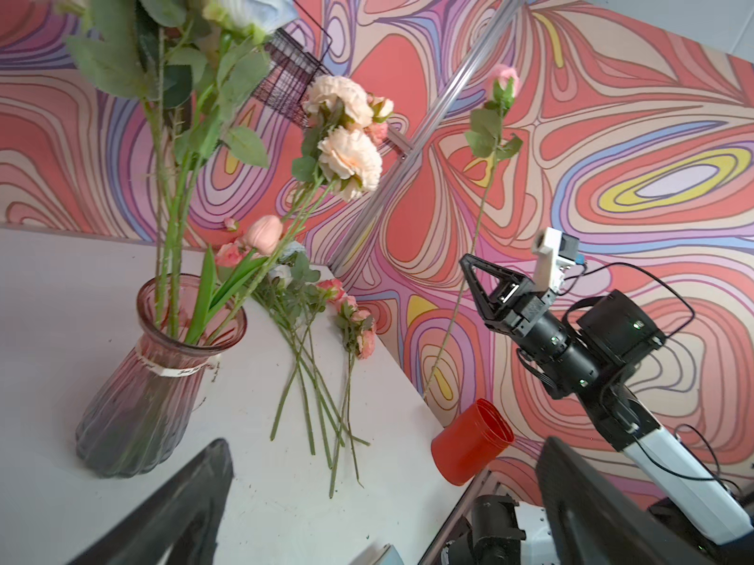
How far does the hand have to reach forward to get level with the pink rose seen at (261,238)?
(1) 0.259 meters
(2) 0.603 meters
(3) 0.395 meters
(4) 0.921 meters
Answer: 1
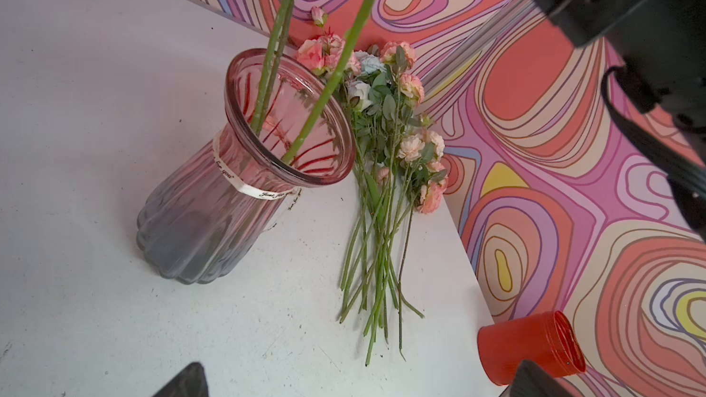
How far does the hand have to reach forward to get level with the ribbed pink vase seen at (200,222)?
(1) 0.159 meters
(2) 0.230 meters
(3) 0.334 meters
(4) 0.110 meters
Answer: 1
